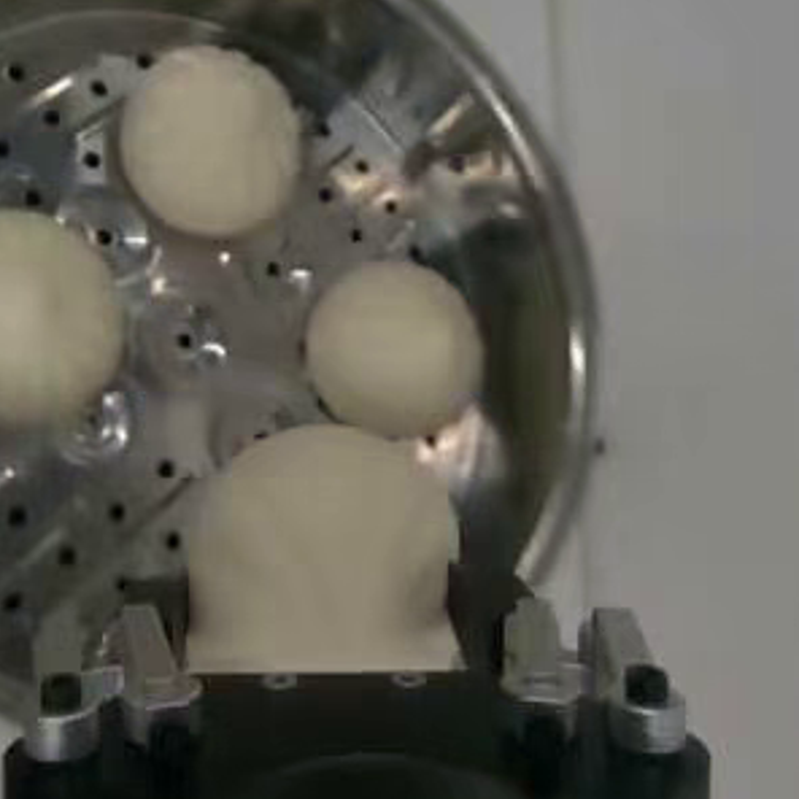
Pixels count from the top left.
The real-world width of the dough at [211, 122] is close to 69 mm.
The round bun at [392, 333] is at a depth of 349 mm.
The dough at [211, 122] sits 332 mm from the camera.
